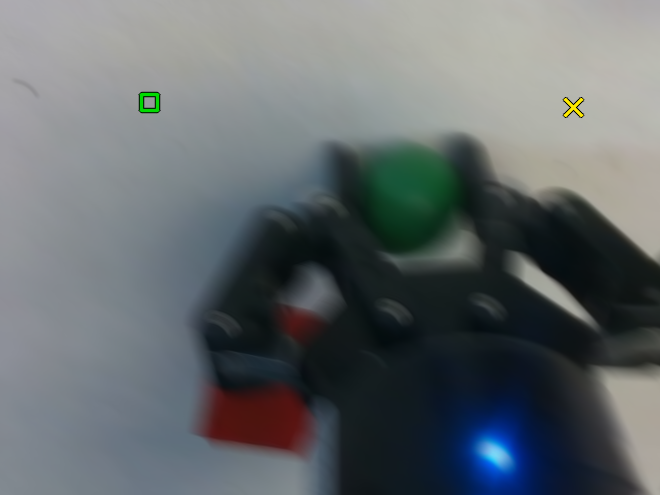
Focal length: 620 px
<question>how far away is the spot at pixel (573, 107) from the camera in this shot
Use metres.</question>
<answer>Roughly 0.248 meters.</answer>
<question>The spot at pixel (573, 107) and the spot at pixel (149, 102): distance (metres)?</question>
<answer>Roughly 0.165 meters.</answer>
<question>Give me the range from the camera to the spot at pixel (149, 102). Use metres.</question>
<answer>Roughly 0.242 meters.</answer>
